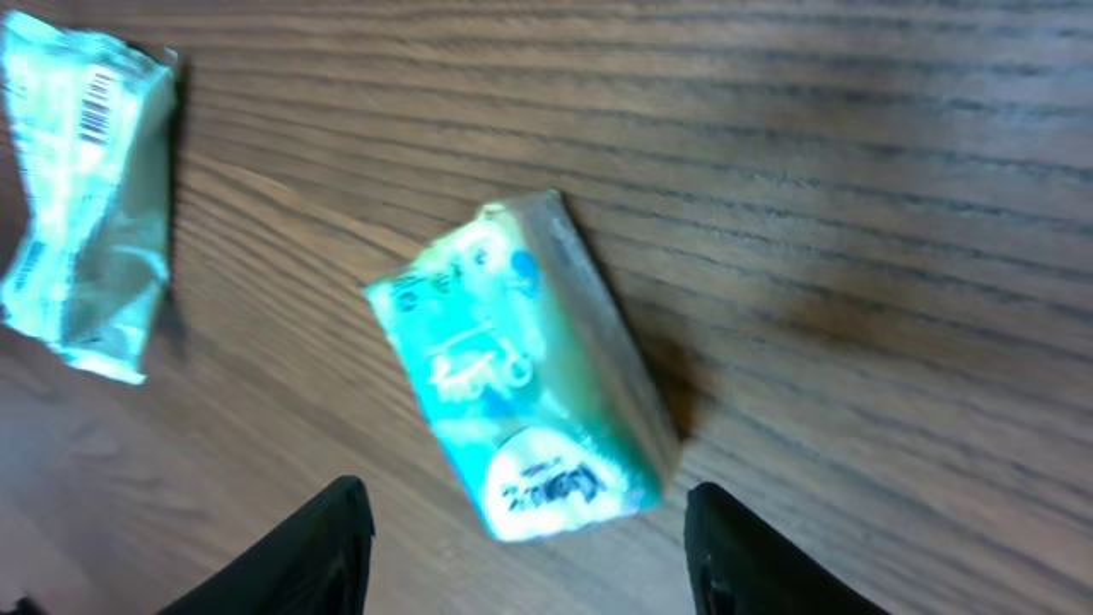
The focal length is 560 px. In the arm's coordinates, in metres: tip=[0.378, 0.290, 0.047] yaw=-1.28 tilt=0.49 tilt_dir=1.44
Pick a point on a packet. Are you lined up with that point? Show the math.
Packet: pixel (89, 96)
Spot straight below the gripper: (595, 443)
Gap right in the picture ~ -0.189 m
Gap up in the picture ~ 0.081 m
Picture right, in the arm's axes = (cos(yaw), sin(yaw)) = (cos(-1.28), sin(-1.28)) = (0.287, -0.958)
Picture up, in the arm's axes = (-sin(yaw), cos(yaw)) = (0.958, 0.287)
Move = gap right * picture right + gap up * picture up = -0.189 * (0.287, -0.958) + 0.081 * (0.958, 0.287) = (0.023, 0.204) m
Goal = tip + move = (0.378, 0.290) + (0.023, 0.204) = (0.401, 0.494) m
Length of the move = sqrt(0.023**2 + 0.204**2) = 0.205 m
Lined up (within 0.02 m)? 0.205 >= 0.02, so no
